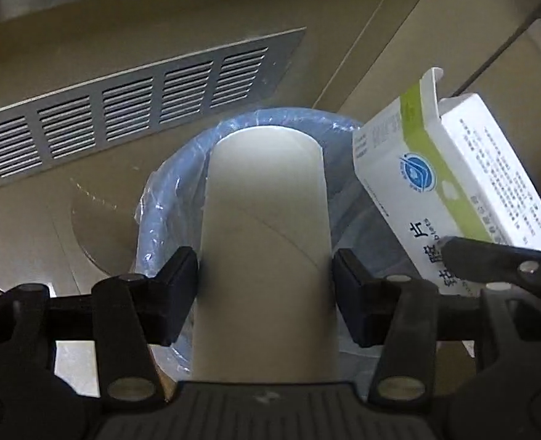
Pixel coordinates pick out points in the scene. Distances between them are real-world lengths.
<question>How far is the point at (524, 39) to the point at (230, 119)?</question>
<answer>0.212 metres</answer>
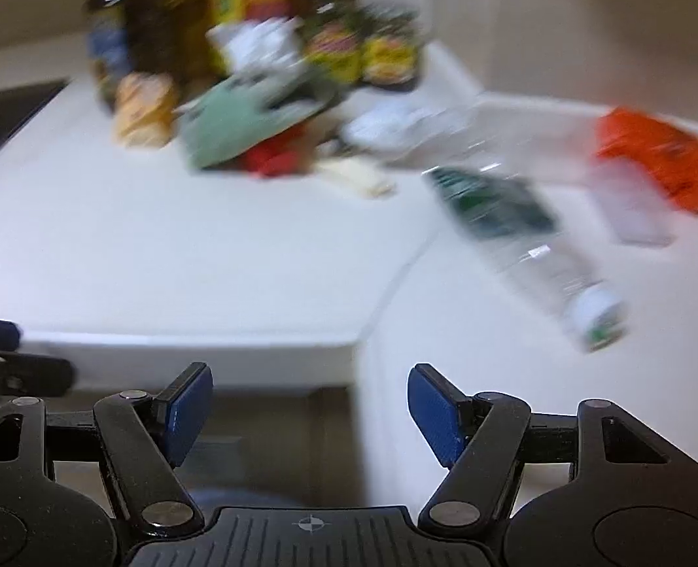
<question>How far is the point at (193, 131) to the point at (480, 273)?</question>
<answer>0.239 metres</answer>
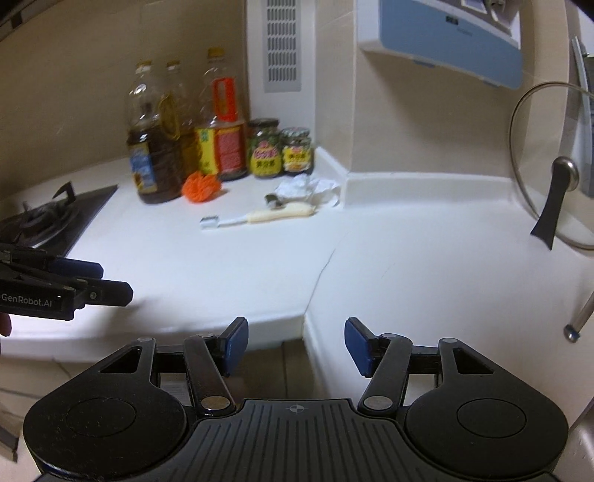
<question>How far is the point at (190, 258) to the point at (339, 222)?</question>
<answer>0.218 metres</answer>
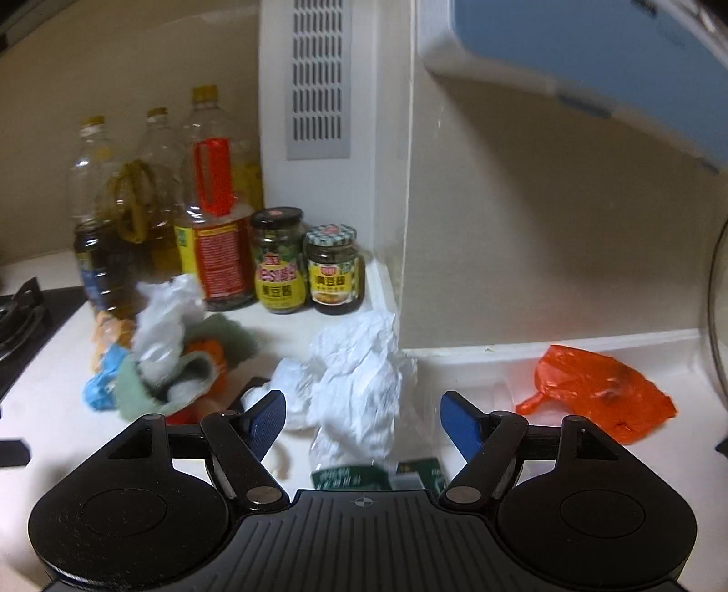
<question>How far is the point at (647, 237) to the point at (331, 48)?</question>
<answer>0.396 metres</answer>
